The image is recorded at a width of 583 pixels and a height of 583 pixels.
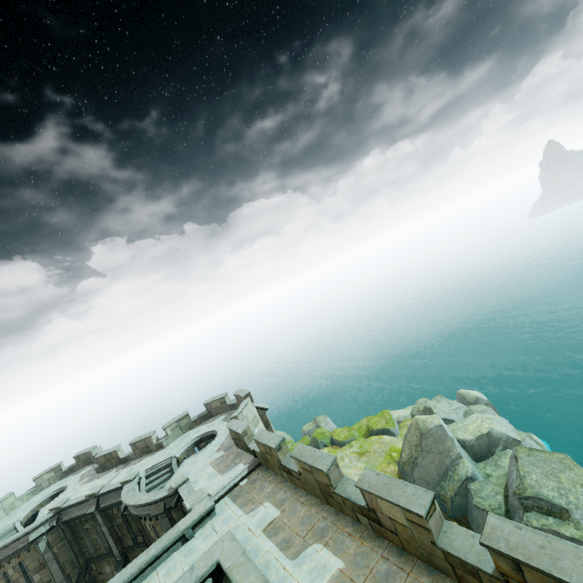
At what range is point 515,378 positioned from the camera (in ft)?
154

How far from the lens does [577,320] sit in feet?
213

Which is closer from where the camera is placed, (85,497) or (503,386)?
(85,497)

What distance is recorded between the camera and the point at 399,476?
74.1ft

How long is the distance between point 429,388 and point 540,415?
20235 millimetres

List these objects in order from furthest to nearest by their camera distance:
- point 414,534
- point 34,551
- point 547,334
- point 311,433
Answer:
point 547,334
point 311,433
point 34,551
point 414,534

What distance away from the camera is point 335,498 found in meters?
10.3

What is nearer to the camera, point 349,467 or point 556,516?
point 556,516

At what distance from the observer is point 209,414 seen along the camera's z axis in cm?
2584

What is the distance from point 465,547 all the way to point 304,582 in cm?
490

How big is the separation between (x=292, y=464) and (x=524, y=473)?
1440 centimetres

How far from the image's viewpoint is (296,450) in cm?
1195

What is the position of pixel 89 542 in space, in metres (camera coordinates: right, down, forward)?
(-14.91, 18.55, 21.55)

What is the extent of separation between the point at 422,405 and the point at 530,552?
28.1 m

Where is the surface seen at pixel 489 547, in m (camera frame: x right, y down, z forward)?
(3.89, 5.03, 5.72)

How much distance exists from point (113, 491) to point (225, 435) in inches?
343

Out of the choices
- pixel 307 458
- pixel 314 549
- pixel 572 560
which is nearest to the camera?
pixel 572 560

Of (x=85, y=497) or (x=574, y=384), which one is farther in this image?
(x=574, y=384)

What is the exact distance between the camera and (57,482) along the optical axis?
2817cm

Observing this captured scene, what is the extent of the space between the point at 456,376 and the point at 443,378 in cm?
273

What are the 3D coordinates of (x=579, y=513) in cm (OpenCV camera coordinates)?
(1446, 1112, 1462)

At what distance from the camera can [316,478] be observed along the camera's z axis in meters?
10.9

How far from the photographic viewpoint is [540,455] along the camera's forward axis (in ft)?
57.6
